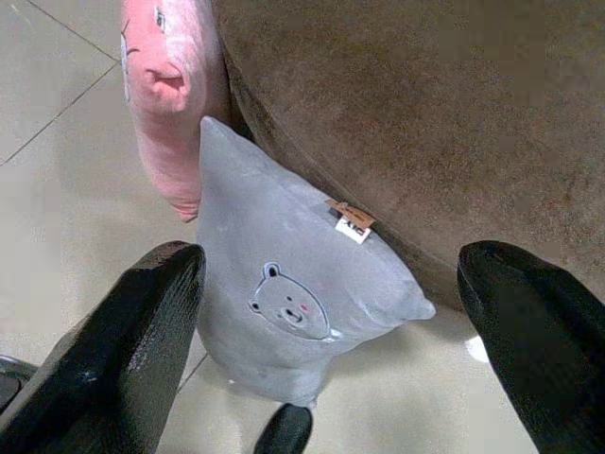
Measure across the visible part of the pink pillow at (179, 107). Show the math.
True size ≈ 12.4 cm
Opposite edges: (131, 113), (229, 102)
Size in the image = √((229 − 131)² + (113 − 102)²) = 99 px
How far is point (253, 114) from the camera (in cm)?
43.6
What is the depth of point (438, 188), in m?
0.328
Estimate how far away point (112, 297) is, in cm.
7.0
